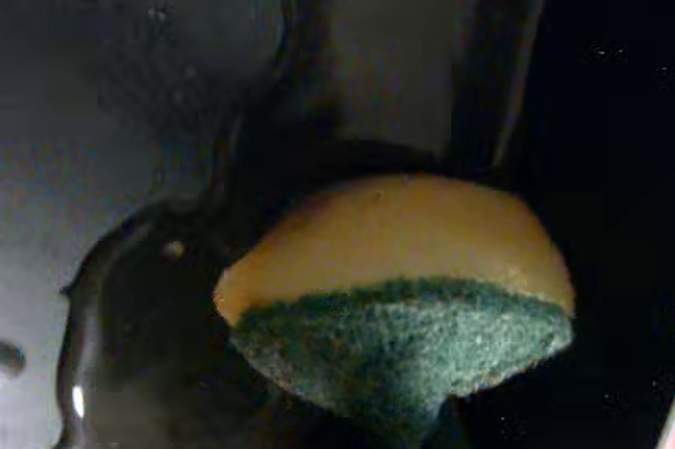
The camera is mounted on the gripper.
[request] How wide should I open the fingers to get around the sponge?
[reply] Something like 1.9 inches.
